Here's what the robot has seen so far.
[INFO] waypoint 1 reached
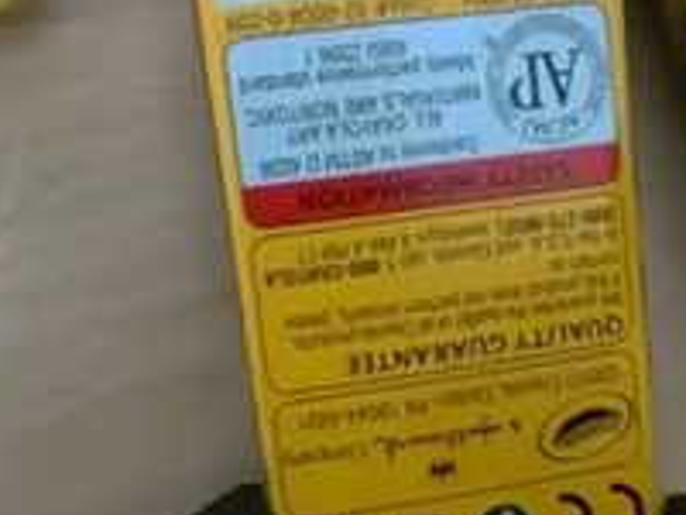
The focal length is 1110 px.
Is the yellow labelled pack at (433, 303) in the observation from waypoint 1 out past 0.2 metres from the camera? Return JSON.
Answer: {"answer": false}
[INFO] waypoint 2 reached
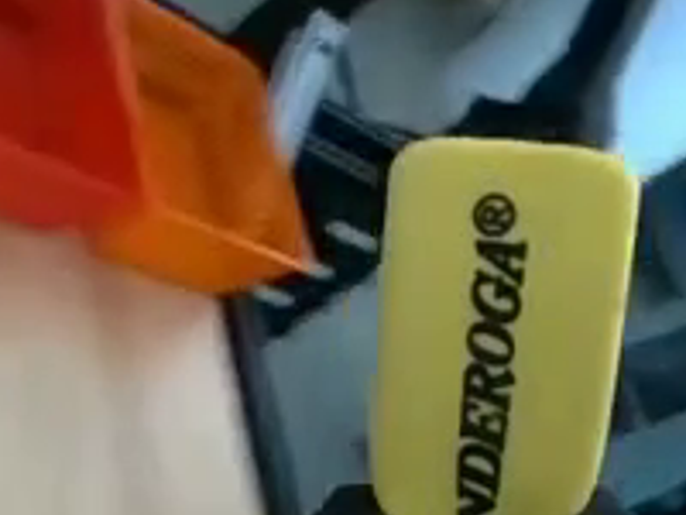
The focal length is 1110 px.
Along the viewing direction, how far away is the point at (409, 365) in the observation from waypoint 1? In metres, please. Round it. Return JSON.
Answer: {"answer_m": 0.09}
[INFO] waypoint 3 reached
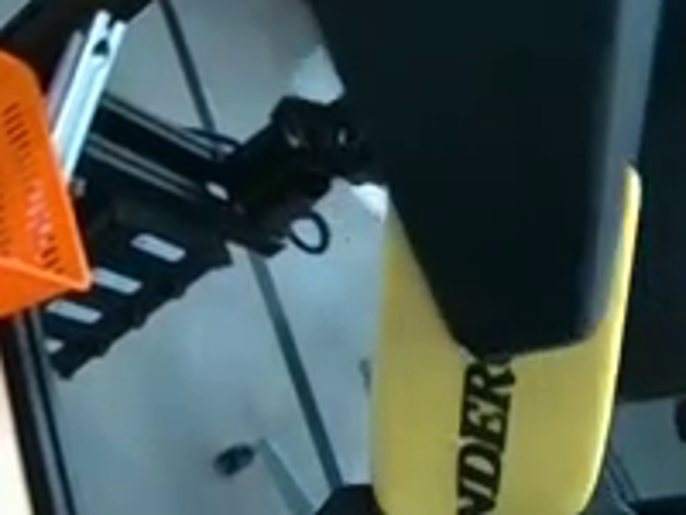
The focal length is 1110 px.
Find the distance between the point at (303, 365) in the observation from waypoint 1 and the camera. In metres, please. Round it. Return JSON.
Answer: {"answer_m": 0.09}
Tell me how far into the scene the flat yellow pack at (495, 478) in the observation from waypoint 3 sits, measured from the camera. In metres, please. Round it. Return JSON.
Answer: {"answer_m": 0.10}
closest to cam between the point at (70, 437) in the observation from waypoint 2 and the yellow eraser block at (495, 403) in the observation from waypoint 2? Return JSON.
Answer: {"answer": "yellow eraser block at (495, 403) in the observation from waypoint 2"}
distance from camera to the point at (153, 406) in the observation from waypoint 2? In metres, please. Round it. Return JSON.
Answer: {"answer_m": 0.54}
